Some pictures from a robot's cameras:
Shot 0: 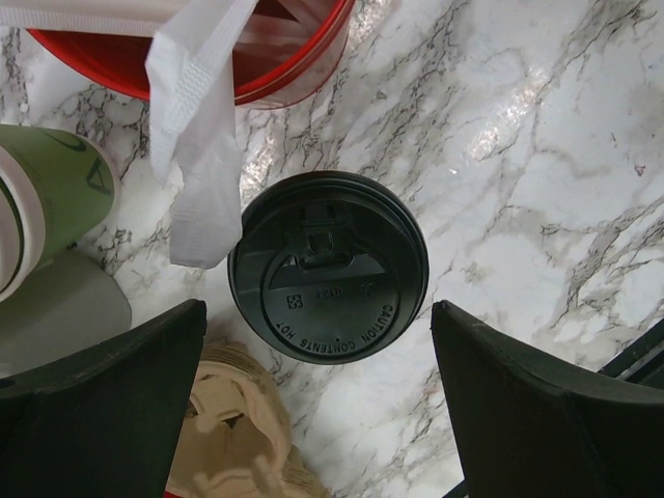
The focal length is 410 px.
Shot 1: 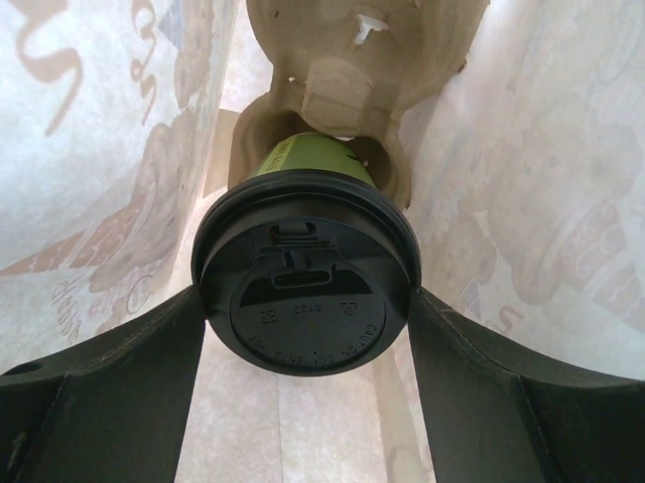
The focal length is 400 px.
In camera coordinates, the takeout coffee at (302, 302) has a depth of 14cm.
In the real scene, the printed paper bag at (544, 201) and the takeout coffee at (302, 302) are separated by 16cm, point to point.
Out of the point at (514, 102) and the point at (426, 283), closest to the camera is the point at (514, 102).
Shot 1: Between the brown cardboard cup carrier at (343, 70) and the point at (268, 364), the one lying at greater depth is the brown cardboard cup carrier at (343, 70).
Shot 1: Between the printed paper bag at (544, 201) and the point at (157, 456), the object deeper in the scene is the printed paper bag at (544, 201).
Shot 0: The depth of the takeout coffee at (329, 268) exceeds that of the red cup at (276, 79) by 6cm.
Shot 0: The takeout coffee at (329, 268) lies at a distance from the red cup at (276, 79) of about 8cm.
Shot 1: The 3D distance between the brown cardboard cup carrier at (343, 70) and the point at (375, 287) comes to 14cm.
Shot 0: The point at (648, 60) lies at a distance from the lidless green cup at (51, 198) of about 35cm.
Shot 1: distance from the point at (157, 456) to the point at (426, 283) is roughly 22cm
